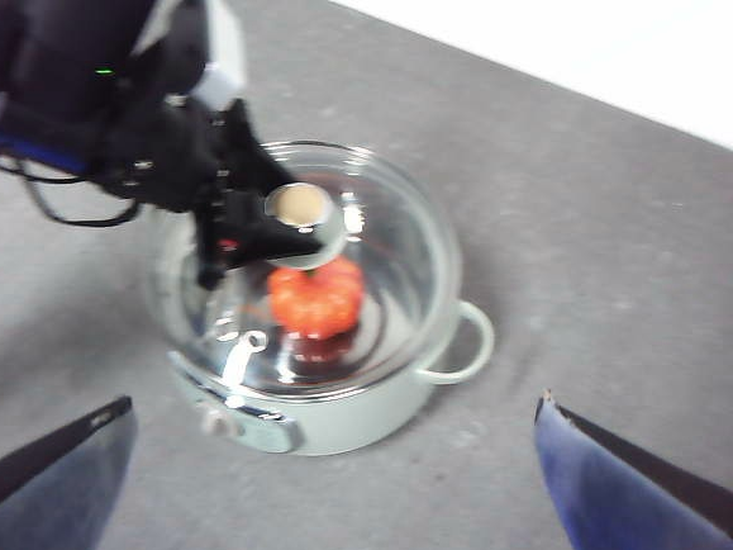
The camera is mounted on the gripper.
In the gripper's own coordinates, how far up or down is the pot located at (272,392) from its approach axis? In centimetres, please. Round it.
down 12cm
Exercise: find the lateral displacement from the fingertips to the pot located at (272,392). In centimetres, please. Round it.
left 4cm
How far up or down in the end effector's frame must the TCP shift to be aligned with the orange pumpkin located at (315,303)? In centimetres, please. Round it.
down 9cm
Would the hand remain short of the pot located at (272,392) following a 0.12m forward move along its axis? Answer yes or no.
yes
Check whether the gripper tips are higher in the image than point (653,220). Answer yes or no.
no
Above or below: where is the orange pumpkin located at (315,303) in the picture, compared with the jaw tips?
above
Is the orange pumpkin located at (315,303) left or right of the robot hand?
left
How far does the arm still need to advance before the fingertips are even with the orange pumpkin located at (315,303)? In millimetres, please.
310mm
